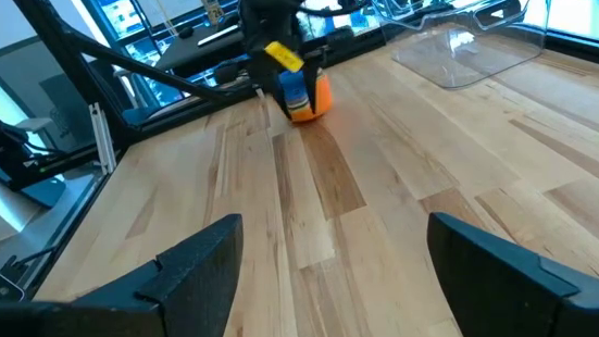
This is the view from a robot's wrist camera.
Operator: Okay, pixel column 504, row 60 versus pixel column 29, row 212: which one's closer to the camera?
A: pixel column 504, row 60 B: pixel column 29, row 212
Robot: A
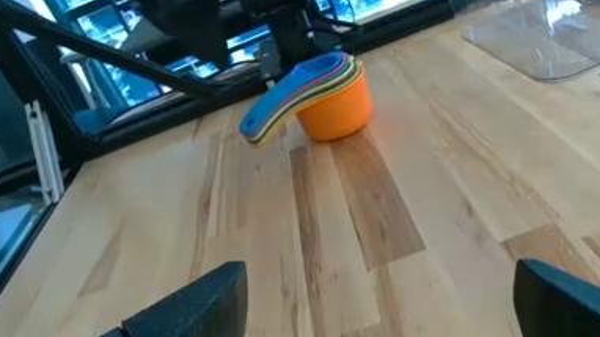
Operator: Okay, pixel column 179, row 264 versus pixel column 460, row 32: which one's closer to the camera?
A: pixel column 460, row 32 B: pixel column 179, row 264
Robot: B
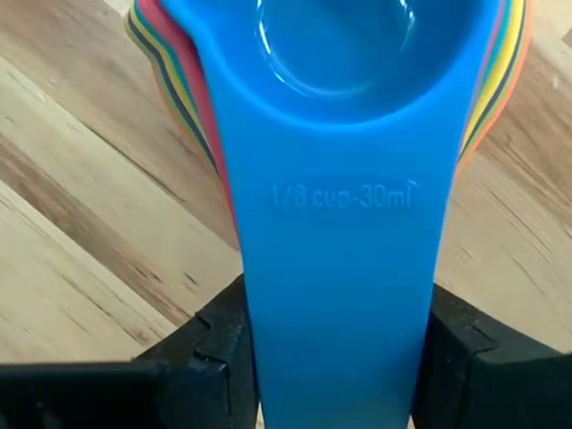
Operator: Okay, pixel column 334, row 39 versus pixel column 542, row 53: which one's closer to the camera?
A: pixel column 334, row 39 B: pixel column 542, row 53
Robot: A
